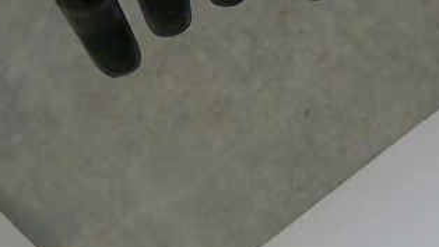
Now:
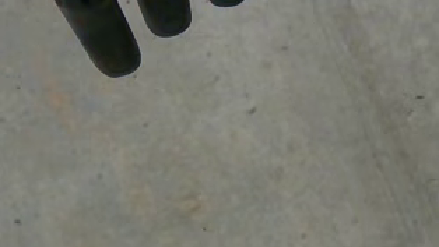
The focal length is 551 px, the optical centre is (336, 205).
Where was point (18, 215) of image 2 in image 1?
out of view
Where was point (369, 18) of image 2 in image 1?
out of view
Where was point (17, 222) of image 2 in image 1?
out of view
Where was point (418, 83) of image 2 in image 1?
out of view
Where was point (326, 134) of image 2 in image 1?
out of view
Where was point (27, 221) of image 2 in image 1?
out of view
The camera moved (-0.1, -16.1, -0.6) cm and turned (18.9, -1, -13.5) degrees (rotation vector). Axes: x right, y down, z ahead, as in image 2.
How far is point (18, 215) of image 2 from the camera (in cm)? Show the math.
In image 1: out of view, so can't triangulate
Estimated depth ≈ 65.0 cm
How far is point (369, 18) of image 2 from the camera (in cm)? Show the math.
In image 1: out of view, so can't triangulate
Estimated depth ≈ 72.0 cm
